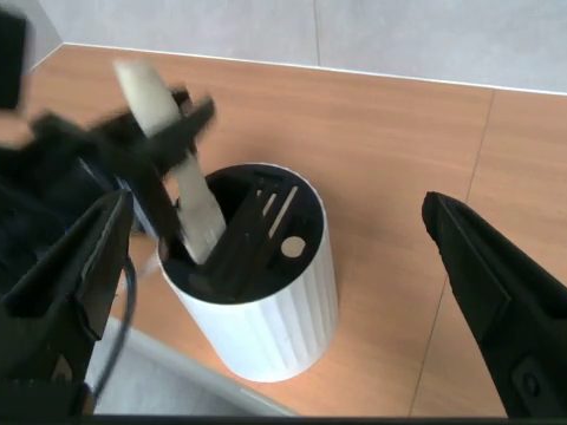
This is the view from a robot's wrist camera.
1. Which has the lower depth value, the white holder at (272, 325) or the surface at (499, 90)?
the white holder at (272, 325)
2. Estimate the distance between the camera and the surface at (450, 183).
58.7 cm
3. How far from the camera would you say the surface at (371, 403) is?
41.9 cm
